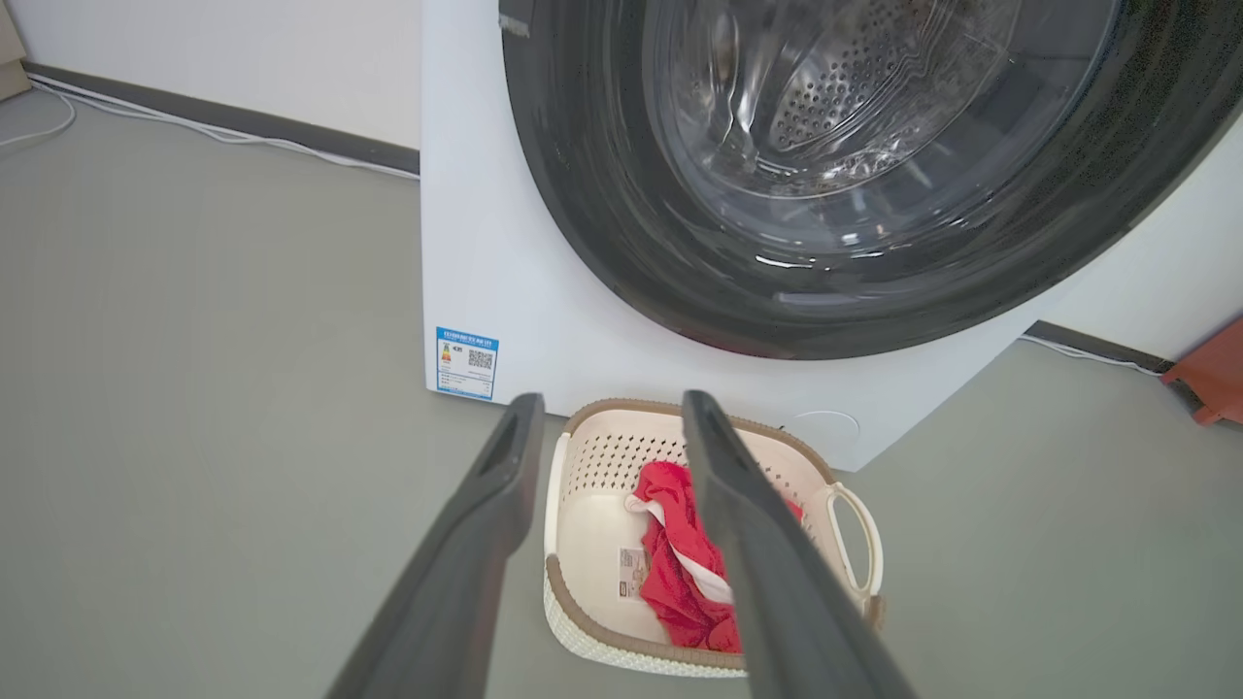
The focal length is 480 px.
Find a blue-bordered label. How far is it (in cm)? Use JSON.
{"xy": [468, 352], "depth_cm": 56.5}
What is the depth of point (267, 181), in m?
0.86
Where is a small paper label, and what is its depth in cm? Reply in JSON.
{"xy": [632, 561], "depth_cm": 53.5}
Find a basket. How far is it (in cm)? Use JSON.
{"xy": [623, 433], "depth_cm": 53.3}
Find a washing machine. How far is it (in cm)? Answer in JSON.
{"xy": [774, 197], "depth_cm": 43.6}
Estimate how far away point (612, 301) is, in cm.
49.4
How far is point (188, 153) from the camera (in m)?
0.86
